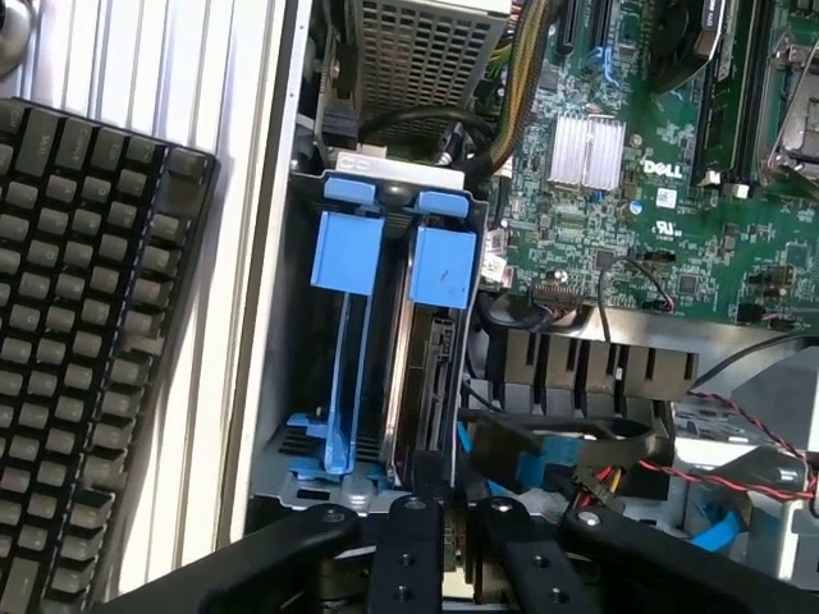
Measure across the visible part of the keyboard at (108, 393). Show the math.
Actual size ≈ 26.0 cm
Opposite edges: (108, 125), (108, 562)
Apparent size = 562 - 125 = 437 px
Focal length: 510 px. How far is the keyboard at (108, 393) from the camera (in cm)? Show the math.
Depth = focal length * actual size / apparent size = 510 * 26.0 / 437 = 30.3 cm
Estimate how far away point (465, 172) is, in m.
0.246
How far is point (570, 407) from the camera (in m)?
0.244
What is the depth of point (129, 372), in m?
0.288
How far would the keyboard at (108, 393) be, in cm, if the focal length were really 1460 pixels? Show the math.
Depth = focal length * actual size / apparent size = 1460 * 26.0 / 437 = 86.9 cm
